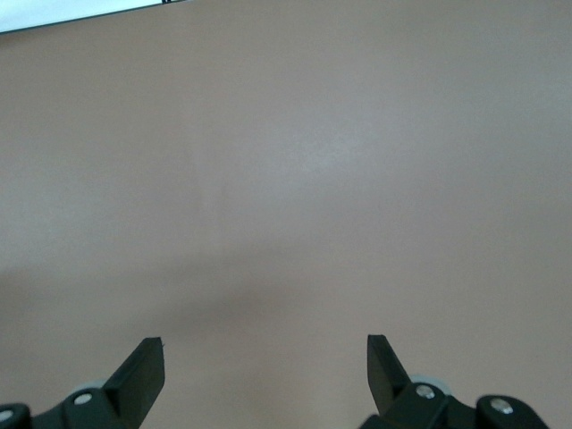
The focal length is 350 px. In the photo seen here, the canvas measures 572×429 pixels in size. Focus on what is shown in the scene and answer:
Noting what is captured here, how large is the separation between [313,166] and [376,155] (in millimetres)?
119

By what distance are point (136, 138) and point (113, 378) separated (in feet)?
1.93

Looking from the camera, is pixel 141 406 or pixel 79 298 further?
pixel 79 298

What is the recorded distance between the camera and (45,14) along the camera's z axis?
1.974ft

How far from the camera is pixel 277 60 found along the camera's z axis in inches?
24.41

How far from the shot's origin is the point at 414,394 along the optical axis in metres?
0.10

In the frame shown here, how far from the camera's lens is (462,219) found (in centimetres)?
64.8

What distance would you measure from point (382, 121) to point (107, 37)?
1.691 ft

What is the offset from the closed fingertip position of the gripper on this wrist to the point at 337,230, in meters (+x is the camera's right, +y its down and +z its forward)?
(0.102, -0.033, 0.482)

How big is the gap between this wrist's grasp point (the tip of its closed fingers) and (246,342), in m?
0.53

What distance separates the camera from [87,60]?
614 mm

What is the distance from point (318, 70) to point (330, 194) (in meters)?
0.23

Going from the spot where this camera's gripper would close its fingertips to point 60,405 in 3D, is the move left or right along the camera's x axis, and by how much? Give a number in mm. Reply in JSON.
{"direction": "left", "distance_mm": 57}

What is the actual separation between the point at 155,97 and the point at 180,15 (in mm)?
151

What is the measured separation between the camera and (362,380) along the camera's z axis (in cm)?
66.6

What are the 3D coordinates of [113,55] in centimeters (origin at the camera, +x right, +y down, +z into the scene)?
(-31.2, -28.7, 61.4)

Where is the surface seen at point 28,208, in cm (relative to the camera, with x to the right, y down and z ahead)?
(-48.1, -1.3, 63.3)

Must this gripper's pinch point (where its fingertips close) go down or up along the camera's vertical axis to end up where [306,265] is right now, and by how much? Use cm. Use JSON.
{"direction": "down", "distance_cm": 3.4}

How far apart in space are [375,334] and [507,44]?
23.18 inches

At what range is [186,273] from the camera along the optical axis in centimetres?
64.8

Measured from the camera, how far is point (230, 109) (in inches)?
24.63

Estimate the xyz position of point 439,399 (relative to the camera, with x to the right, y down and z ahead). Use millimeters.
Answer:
(44, 54, 100)

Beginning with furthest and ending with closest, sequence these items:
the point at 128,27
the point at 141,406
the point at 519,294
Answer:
1. the point at 519,294
2. the point at 128,27
3. the point at 141,406

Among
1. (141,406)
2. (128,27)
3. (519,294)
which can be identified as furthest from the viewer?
(519,294)

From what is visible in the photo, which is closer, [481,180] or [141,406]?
[141,406]

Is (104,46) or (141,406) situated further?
(104,46)

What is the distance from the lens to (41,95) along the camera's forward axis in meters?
0.62
